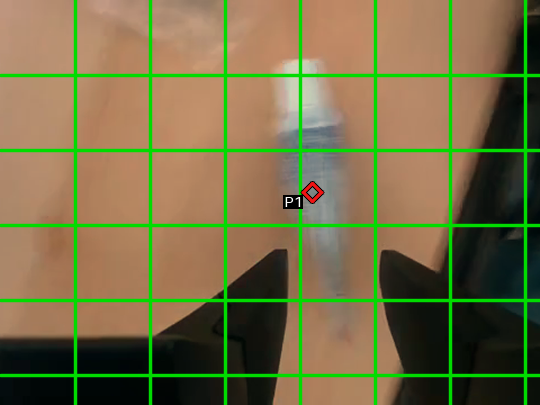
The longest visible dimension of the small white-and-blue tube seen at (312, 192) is 9.3 cm.
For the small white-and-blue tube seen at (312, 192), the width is 2.4 cm.
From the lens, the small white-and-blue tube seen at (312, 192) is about 13.3 cm away.
